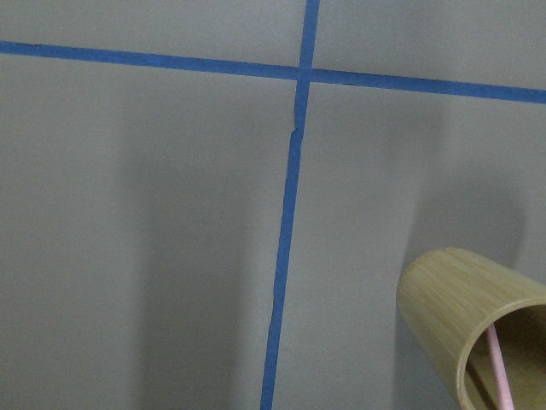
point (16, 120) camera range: 328 mm
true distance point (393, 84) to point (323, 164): 81 mm
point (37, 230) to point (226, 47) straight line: 221 mm
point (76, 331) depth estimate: 341 mm
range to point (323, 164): 313 mm
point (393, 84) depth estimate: 303 mm
